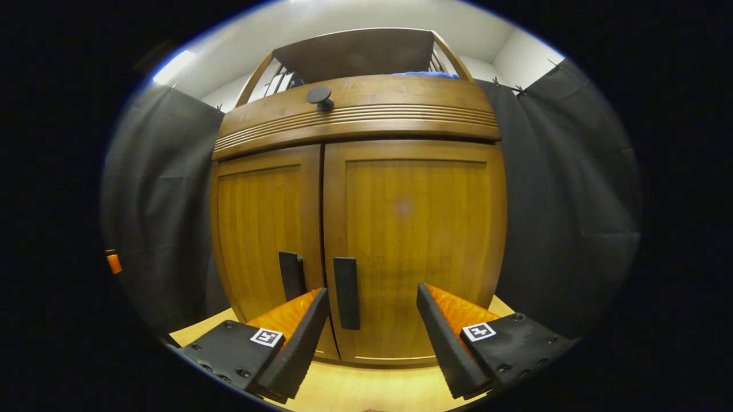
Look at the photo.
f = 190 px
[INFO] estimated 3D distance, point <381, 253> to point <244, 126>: 0.373 m
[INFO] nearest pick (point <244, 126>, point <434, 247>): Point <434, 247>
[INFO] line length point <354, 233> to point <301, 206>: 0.089 m
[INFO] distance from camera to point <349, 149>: 0.242 m
